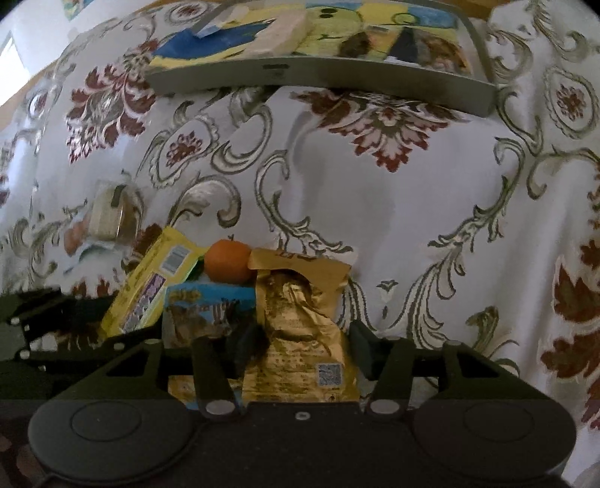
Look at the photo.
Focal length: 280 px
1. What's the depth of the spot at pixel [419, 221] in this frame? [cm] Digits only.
17.5
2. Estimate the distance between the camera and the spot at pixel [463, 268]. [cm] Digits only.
16.1
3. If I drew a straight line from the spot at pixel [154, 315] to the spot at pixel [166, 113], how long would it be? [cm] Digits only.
23.5
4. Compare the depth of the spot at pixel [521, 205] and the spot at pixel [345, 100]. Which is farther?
spot at pixel [345, 100]
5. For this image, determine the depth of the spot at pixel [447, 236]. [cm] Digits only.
17.4
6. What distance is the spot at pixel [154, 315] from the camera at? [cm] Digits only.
17.9
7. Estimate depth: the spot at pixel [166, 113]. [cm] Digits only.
26.8
